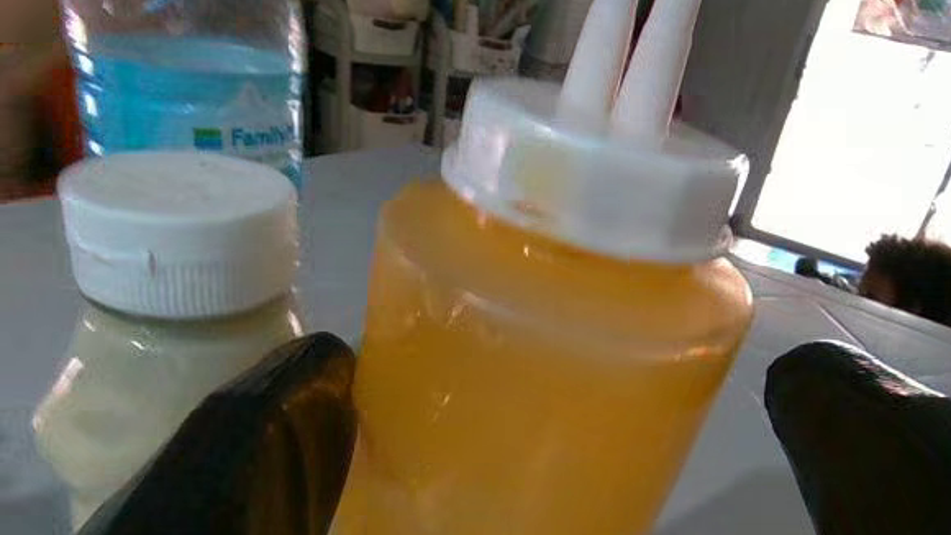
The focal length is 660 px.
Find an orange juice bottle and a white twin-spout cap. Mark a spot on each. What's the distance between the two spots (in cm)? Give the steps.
Orange juice bottle: pixel (559, 307), depth ~ 7.7 cm
White twin-spout cap: pixel (584, 163), depth ~ 7.2 cm
Gap across the image ~ 1.6 cm
Depth gap = 7.7 - 7.2 = 0.5 cm
Straight-line distance = sqrt(gap across the image**2 + depth gap**2) = sqrt(1.6**2 + 0.5**2) = 1.7 cm
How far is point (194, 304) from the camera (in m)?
0.114
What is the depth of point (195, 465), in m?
0.062
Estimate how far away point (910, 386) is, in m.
0.079
